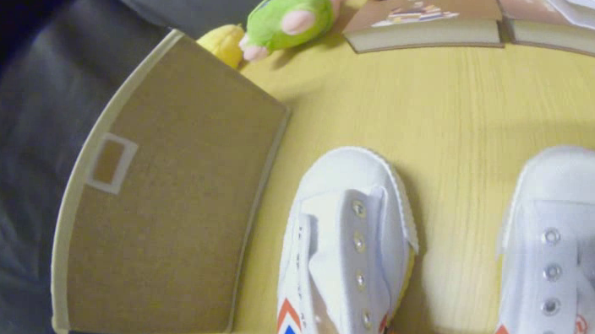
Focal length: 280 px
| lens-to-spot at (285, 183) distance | 267 millimetres. |
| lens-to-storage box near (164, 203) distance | 199 millimetres. |
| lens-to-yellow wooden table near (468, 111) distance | 187 millimetres. |
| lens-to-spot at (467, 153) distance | 173 millimetres. |
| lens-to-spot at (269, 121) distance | 292 millimetres. |
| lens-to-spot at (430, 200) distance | 174 millimetres. |
